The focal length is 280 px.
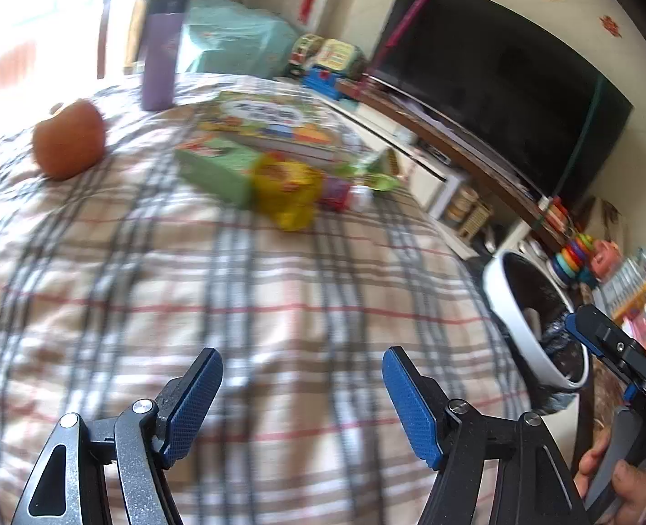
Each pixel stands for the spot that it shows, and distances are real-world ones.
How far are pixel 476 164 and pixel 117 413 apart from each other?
121.2cm

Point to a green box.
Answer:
(218, 168)

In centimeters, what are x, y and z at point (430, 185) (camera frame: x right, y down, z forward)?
(46.0, -32.7, 110.2)

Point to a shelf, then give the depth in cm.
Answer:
[506,183], 94.3 cm

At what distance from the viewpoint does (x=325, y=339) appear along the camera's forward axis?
0.168 m

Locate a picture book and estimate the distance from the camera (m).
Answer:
(277, 121), 0.325 m

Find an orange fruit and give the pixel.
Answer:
[70,139]

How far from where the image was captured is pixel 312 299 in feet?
0.603

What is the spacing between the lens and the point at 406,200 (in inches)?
13.00

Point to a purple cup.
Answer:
(159, 48)

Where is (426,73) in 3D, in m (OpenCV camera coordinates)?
(0.526, -0.931, 1.081)

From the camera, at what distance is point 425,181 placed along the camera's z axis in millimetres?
1111

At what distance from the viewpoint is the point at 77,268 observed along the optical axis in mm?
135

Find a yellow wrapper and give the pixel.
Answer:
[288, 189]

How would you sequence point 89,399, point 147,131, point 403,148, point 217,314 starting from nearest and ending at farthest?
point 89,399, point 217,314, point 147,131, point 403,148

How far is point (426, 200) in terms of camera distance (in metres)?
1.142

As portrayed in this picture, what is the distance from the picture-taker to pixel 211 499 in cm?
8.9

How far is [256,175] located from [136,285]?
118 mm

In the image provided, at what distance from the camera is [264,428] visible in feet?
0.399

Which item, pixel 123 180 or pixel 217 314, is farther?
pixel 123 180

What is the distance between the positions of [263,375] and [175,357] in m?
0.049

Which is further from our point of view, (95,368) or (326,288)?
(326,288)

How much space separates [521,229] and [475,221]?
0.217m
